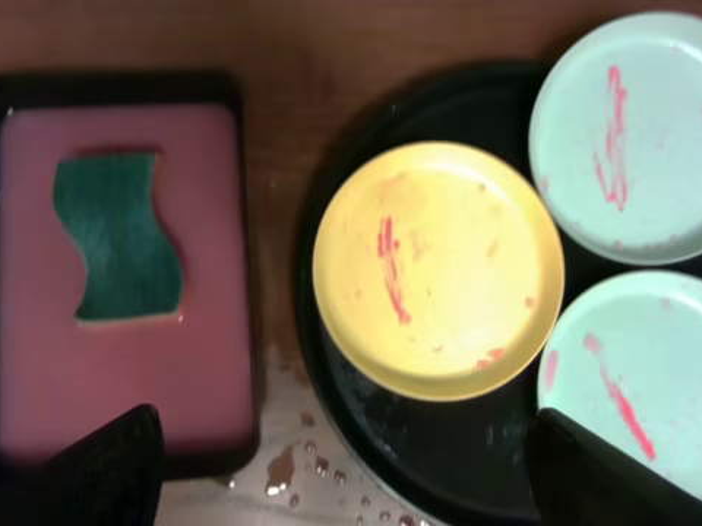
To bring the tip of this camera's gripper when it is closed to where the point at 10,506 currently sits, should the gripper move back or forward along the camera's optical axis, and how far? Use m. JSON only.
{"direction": "back", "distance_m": 0.039}

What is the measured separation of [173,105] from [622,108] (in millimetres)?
344

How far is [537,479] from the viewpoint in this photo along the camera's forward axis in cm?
9.1

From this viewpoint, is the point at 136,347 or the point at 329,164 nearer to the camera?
the point at 136,347

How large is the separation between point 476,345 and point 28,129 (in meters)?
0.37

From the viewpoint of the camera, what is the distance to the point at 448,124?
14.79 inches

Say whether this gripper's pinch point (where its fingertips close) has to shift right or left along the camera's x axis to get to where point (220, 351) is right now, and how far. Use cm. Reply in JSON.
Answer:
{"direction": "left", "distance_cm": 9.2}

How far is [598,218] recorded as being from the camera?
0.38 metres

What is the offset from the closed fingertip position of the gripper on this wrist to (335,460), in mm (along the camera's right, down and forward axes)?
(-9, 109, 247)

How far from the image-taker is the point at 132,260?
31.3 cm

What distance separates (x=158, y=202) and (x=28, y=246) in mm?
96

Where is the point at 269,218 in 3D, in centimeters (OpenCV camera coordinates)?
(-6.1, -3.3, 35.6)

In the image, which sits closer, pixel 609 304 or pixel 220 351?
pixel 220 351

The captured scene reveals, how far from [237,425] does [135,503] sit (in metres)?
0.26

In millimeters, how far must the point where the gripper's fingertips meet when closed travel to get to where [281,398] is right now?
260

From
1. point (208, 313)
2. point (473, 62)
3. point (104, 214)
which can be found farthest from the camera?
point (473, 62)

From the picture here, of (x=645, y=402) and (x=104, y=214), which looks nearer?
(x=104, y=214)

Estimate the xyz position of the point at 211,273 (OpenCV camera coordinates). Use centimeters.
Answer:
(-10.1, 0.8, 34.3)

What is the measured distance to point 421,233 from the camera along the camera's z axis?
0.36 metres

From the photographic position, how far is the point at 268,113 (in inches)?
14.38

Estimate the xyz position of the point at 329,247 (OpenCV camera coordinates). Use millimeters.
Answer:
(-16, -11, 346)

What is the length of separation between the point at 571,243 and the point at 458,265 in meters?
0.10

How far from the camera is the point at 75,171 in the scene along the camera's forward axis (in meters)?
0.32

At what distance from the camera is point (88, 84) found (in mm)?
322

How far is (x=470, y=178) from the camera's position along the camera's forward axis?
368 mm

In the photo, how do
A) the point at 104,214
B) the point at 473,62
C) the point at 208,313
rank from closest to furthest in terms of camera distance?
the point at 104,214, the point at 208,313, the point at 473,62
